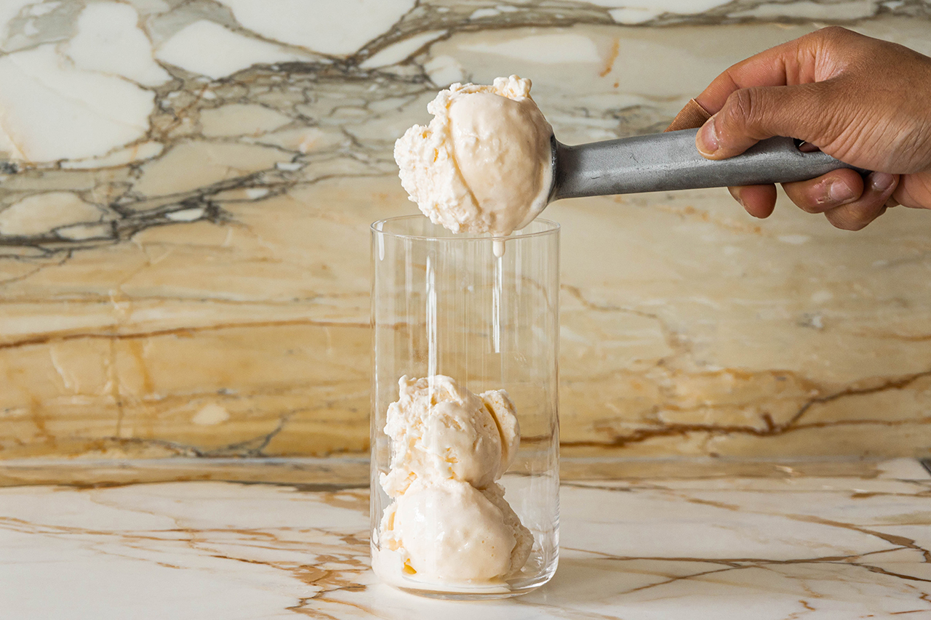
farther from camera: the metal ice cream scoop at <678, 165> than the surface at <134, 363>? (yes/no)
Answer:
no
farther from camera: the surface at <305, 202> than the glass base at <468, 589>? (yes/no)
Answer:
yes
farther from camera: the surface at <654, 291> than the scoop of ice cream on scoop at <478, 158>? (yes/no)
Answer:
yes
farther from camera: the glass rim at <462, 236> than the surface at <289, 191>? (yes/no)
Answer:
no
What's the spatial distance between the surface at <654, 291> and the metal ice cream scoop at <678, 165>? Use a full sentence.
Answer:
Taking depth into account, the surface at <654, 291> and the metal ice cream scoop at <678, 165> are 22 cm apart.
